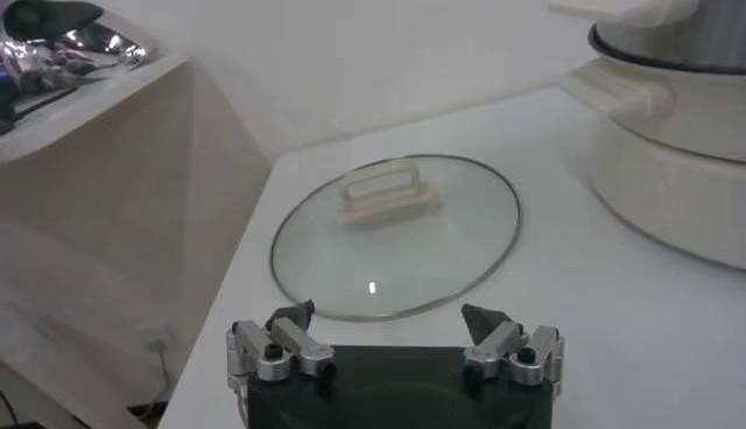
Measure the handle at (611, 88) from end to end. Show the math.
Actual span ≈ 8.0 cm
Edge pixels: (572, 72), (667, 112)
Apparent span = √((667 - 572)² + (112 - 72)²) = 103 px
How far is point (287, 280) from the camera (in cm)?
40.7
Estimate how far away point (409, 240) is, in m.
0.41
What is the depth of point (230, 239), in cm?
79.4
